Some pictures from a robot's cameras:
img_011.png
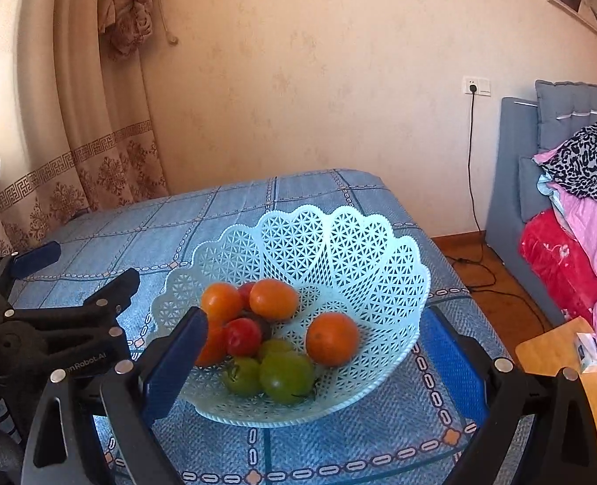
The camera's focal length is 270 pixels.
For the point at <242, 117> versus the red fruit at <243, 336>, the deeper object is the point at <242, 117>.
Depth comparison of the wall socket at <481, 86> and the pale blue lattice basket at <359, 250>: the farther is the wall socket.
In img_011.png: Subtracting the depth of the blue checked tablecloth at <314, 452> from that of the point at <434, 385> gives 1 inch.
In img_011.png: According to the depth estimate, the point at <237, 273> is 11 inches from the camera.
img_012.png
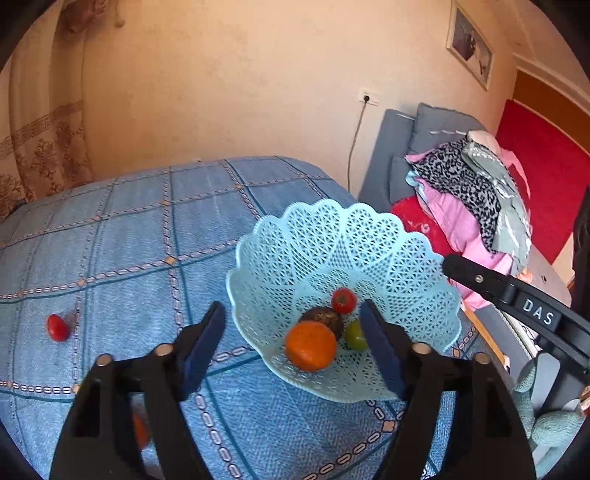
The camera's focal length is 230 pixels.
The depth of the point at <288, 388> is 6 inches.
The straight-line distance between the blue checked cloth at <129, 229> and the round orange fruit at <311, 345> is 11 inches.
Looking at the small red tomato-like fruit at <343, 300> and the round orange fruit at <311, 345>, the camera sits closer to the round orange fruit.
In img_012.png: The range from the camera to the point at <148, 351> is 6 inches.
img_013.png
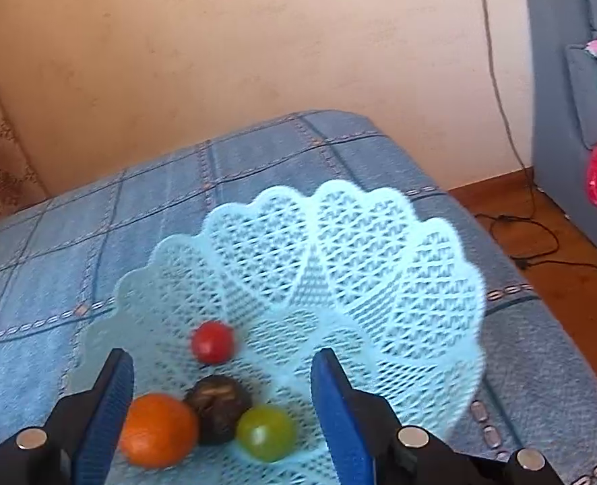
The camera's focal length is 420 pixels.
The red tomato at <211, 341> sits 9 inches from the camera.
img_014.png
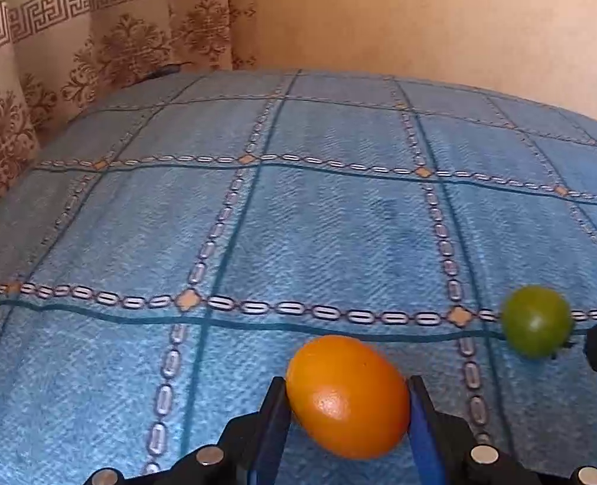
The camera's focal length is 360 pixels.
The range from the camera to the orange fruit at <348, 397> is 4 inches.
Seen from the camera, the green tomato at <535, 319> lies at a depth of 5 inches.
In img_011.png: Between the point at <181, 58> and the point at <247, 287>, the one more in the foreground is the point at <247, 287>.
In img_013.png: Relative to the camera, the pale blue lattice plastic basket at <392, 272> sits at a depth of 9 inches.
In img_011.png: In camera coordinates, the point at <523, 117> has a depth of 35 inches.
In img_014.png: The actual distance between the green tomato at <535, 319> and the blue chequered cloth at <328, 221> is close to 5 inches.
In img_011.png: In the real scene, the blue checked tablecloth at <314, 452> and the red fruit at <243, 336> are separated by 4 inches, point to point.
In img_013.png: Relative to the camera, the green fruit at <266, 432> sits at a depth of 7 inches.
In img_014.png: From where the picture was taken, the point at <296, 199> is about 9 inches away.
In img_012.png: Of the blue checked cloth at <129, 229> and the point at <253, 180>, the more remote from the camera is the point at <253, 180>.
